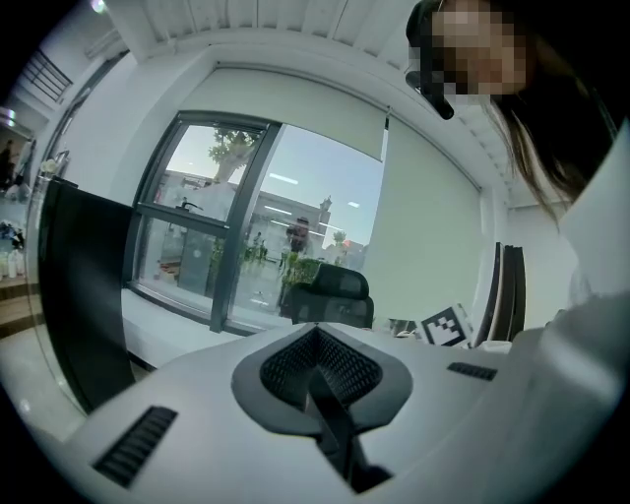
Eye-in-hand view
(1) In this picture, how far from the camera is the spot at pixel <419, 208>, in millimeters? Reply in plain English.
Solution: The spot at pixel <419, 208> has a depth from the camera of 1080 mm.
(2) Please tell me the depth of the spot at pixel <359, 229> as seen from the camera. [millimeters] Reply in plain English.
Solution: Seen from the camera, the spot at pixel <359, 229> lies at a depth of 1029 mm.
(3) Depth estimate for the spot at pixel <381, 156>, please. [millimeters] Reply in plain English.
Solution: The spot at pixel <381, 156> has a depth from the camera of 1014 mm.
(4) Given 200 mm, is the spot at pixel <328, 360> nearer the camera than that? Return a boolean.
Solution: True
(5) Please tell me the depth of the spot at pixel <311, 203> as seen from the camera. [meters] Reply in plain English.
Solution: The spot at pixel <311, 203> is at a depth of 0.980 m.
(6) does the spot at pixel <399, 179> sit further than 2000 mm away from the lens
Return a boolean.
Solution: False
